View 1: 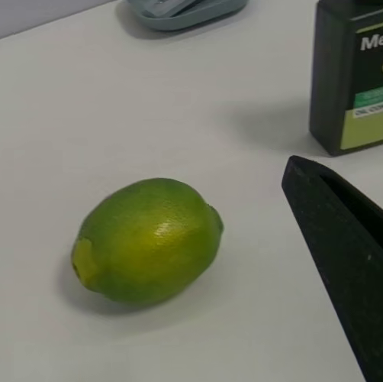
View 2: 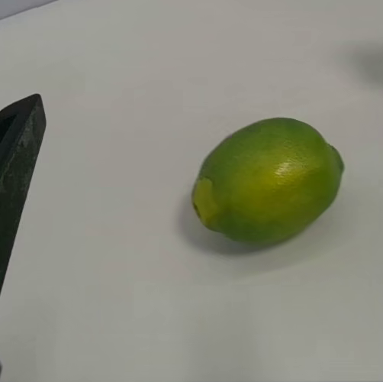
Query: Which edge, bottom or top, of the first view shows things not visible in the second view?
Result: Top
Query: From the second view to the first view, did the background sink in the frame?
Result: Yes
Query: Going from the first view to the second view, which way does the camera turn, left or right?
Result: Left
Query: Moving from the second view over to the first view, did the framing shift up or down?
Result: Up
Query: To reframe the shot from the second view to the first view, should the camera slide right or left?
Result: Right
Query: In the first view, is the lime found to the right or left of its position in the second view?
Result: Left
